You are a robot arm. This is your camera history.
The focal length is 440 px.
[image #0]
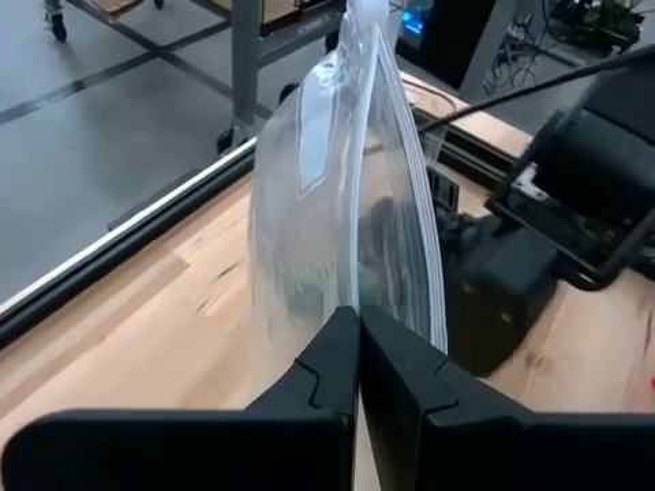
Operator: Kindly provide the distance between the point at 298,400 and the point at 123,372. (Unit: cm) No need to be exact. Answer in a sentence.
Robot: The straight-line distance between the point at 298,400 and the point at 123,372 is 39 centimetres.
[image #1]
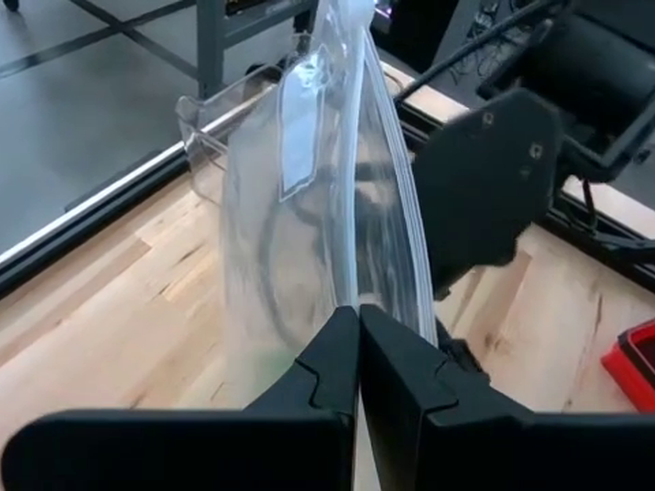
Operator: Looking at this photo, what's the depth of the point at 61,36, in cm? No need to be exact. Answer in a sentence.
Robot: The camera's distance to the point at 61,36 comes out to 202 centimetres.
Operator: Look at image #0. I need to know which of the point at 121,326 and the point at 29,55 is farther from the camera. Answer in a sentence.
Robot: Of the point at 121,326 and the point at 29,55, the one farther from the camera is the point at 29,55.
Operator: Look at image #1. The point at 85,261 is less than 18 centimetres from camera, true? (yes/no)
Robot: No.
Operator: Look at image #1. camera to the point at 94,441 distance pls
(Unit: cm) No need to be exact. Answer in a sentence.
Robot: The point at 94,441 lies at roughly 3 centimetres from the camera.
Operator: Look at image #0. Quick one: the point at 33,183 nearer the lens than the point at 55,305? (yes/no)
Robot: No.
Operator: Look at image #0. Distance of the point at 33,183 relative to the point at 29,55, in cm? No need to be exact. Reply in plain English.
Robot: Straight-line distance, the point at 29,55 to the point at 33,183: 91 centimetres.
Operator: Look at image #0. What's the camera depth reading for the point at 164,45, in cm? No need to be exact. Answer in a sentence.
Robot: From the lens, the point at 164,45 is about 231 centimetres away.
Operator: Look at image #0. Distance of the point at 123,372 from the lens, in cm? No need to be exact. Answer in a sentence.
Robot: The point at 123,372 is at a depth of 39 centimetres.
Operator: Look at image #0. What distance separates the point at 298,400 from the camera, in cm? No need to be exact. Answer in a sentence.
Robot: The camera sees the point at 298,400 at a depth of 6 centimetres.
